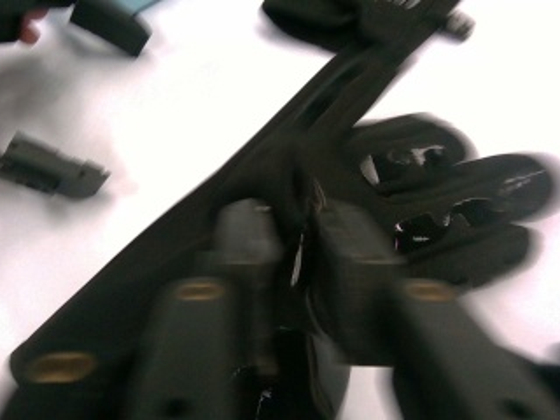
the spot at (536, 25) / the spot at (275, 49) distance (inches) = 5.5
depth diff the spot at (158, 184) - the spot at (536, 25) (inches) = -1.2
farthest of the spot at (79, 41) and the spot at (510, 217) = spot at (79, 41)
